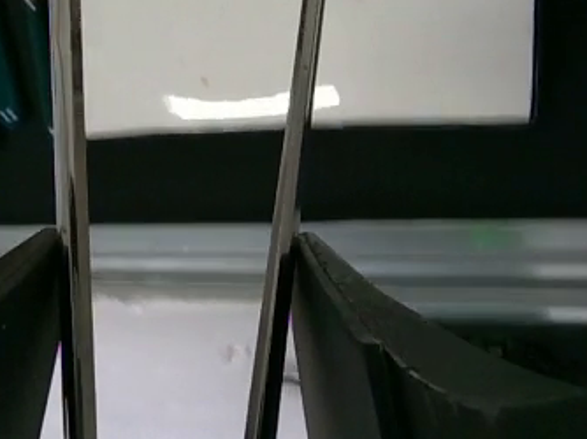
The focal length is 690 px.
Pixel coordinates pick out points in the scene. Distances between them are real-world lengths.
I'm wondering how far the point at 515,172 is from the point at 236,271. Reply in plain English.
The distance is about 0.155 metres.
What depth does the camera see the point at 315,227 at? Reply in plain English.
Approximately 0.361 metres.
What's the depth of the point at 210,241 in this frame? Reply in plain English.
I'd estimate 0.380 metres.
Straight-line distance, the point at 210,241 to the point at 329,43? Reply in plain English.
It's about 0.133 metres.
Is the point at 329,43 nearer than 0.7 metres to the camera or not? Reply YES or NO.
YES.
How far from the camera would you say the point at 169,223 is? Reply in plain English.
Estimated at 0.375 metres.
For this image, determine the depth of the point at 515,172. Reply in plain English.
0.328 metres or so.
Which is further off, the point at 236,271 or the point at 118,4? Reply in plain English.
It's the point at 236,271.
